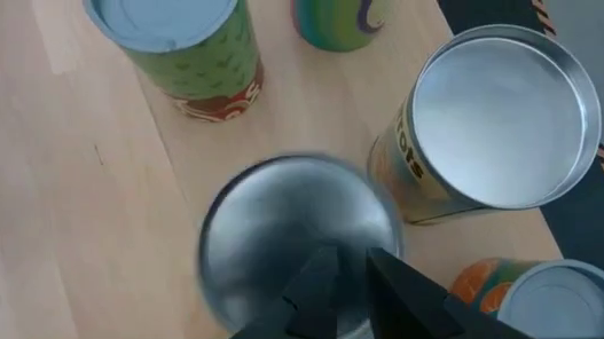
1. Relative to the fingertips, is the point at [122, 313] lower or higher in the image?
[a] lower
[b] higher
a
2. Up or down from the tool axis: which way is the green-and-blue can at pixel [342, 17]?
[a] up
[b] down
a
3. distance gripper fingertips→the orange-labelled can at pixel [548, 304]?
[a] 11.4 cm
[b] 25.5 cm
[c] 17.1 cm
a
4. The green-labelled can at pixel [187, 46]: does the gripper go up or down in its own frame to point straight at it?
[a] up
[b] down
a
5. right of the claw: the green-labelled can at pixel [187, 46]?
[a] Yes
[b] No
b
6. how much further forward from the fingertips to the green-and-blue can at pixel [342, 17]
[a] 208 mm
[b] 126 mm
b
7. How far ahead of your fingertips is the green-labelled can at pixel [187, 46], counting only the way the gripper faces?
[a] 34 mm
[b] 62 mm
b
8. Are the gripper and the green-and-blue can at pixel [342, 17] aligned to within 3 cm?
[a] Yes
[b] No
b
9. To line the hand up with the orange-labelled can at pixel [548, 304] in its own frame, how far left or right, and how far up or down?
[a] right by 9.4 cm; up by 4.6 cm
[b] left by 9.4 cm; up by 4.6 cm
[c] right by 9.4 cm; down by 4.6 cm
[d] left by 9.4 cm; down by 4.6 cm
c
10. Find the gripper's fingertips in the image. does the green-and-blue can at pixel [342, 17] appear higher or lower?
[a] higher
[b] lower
a
